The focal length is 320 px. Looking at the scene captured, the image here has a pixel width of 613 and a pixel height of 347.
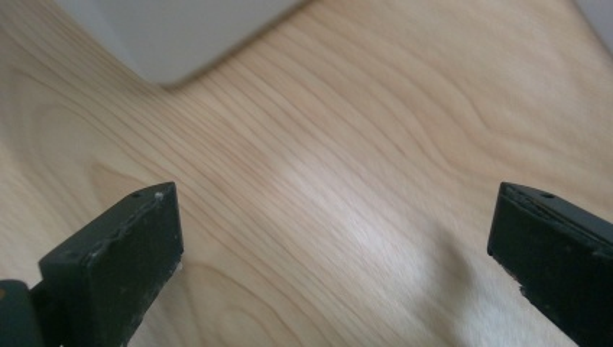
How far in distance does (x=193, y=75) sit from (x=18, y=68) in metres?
0.08

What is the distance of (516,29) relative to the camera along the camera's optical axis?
6.10 inches

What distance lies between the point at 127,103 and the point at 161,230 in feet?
0.29

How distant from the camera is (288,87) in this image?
140 millimetres

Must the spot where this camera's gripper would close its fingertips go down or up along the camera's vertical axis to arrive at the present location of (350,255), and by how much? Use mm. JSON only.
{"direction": "down", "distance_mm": 22}

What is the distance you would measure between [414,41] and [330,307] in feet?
0.41

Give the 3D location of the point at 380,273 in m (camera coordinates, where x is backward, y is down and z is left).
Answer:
(-0.107, 0.034, -0.026)

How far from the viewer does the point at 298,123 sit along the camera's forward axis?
13.2 cm

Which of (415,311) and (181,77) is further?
(181,77)

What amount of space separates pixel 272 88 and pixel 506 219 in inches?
4.01

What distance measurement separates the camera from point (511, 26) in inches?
6.14

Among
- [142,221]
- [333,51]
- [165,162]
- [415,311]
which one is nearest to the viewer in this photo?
[142,221]

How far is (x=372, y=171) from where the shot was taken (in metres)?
0.12

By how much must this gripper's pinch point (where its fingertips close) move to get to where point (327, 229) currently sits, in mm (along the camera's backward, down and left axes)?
(-1, 14, 1)

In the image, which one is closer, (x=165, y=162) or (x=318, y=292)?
(x=318, y=292)

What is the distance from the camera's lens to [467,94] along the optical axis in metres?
0.14

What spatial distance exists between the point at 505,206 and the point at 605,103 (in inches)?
4.16

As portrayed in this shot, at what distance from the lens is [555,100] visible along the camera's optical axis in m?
0.14

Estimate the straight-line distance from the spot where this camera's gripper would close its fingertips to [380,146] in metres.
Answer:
0.03

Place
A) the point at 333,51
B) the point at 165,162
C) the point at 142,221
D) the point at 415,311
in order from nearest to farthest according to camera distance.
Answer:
the point at 142,221 → the point at 415,311 → the point at 165,162 → the point at 333,51

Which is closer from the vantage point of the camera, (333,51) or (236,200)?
(236,200)

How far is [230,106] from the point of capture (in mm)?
136

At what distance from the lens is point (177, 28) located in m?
0.12

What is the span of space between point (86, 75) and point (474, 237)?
17.8 cm

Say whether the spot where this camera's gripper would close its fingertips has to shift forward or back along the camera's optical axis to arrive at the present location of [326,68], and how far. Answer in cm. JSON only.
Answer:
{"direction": "forward", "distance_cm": 3.2}

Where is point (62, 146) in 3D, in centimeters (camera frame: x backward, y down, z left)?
(-12.8, -1.1, 10.0)

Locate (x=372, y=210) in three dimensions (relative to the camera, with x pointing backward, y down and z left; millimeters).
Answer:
(-116, 14, -25)
